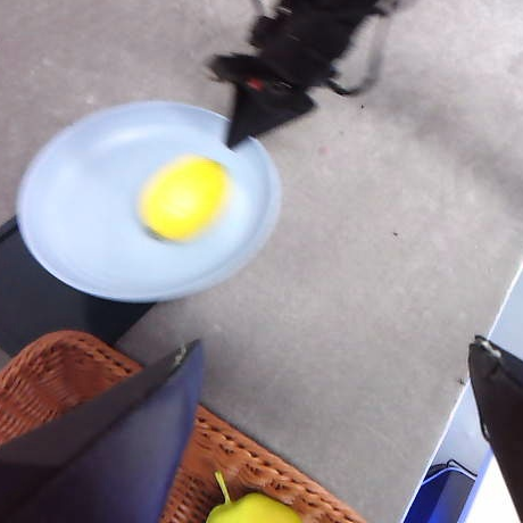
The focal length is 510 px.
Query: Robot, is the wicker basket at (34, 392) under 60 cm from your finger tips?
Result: Yes
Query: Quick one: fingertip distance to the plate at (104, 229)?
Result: 43.1 cm
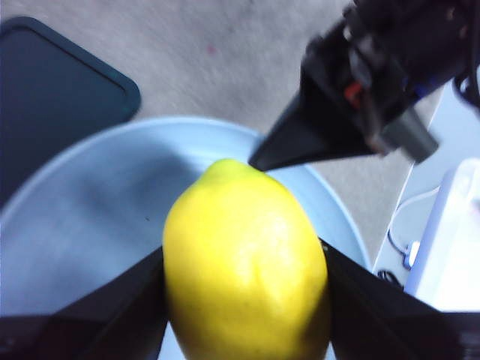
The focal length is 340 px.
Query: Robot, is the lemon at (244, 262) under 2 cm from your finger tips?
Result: No
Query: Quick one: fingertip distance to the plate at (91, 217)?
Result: 14.5 cm
